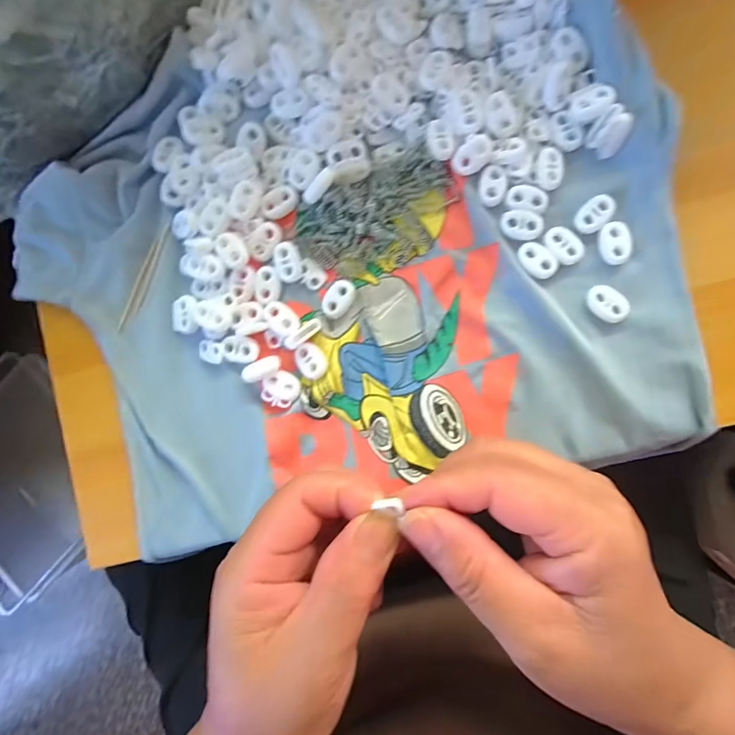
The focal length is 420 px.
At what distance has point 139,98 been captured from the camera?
24.6 cm

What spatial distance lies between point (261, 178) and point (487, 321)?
0.15 m

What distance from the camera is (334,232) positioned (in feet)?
0.78

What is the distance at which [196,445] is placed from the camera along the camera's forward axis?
0.25 meters

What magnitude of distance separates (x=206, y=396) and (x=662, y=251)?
0.26 metres

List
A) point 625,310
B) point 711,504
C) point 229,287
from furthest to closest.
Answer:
point 711,504
point 229,287
point 625,310

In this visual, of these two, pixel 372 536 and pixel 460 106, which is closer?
pixel 372 536

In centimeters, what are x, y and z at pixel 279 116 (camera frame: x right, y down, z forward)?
(-5.0, -14.3, 23.9)

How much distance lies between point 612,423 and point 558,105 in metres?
0.17

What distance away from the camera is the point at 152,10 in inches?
9.08

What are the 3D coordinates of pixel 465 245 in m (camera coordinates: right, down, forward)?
(0.055, -0.068, 0.230)

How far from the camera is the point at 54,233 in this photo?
0.26 metres

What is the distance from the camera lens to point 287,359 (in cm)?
24.0

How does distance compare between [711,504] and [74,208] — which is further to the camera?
[711,504]

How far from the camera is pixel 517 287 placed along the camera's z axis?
22.2 centimetres

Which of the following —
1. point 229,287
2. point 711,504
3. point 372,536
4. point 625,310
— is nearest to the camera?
point 372,536

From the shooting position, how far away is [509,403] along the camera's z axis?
0.23 meters

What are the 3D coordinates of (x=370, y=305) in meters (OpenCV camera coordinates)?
(0.002, -0.035, 0.237)

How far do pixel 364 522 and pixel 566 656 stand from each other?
0.08 m

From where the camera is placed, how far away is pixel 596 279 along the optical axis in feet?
0.71

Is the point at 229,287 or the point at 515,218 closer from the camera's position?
the point at 515,218

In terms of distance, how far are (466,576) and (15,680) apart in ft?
4.42
